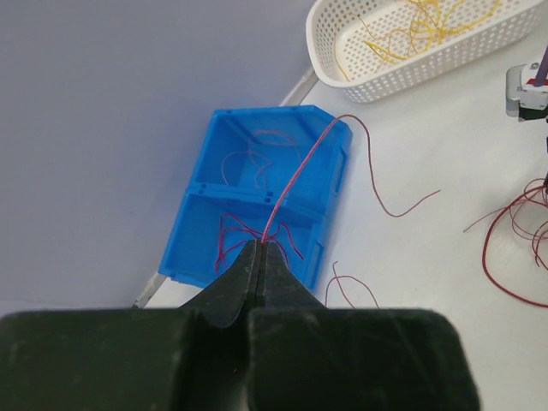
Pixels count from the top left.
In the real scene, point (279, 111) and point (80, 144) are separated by 30.3 centimeters, point to point.
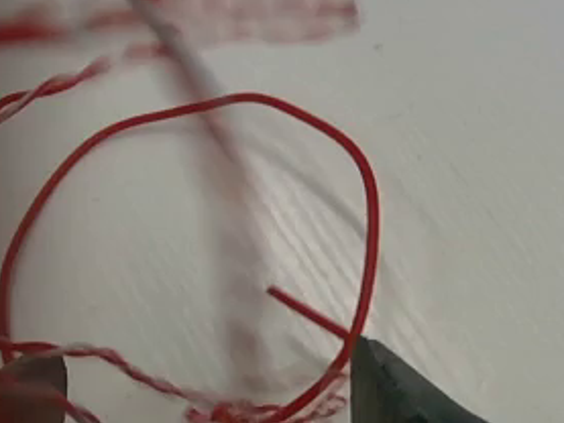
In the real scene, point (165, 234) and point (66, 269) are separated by 3.6 centimeters, point to point.
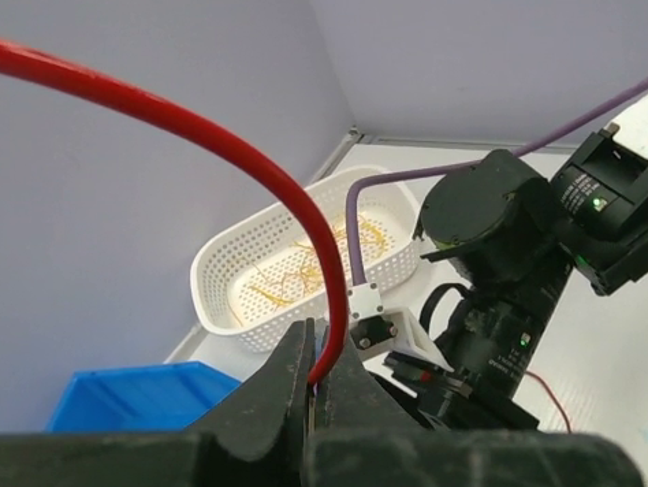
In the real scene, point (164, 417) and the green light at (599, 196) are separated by 65.0 centimeters, point to point.
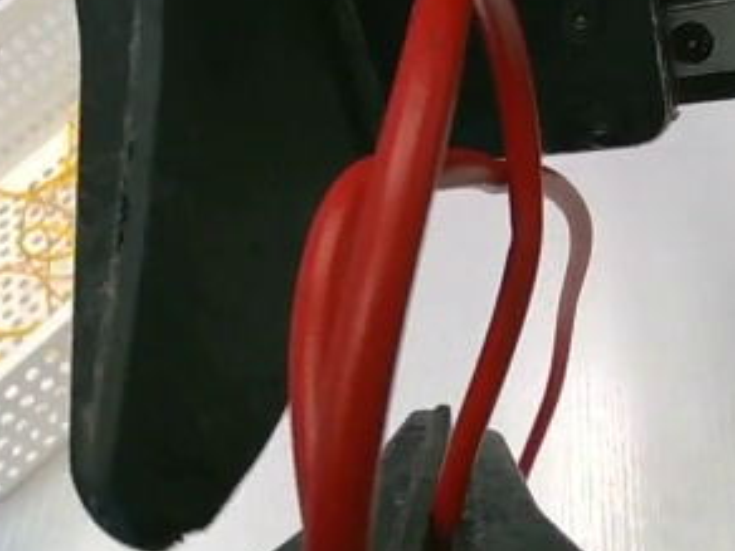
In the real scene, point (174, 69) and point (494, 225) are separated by 43.8 centimeters, point to point.
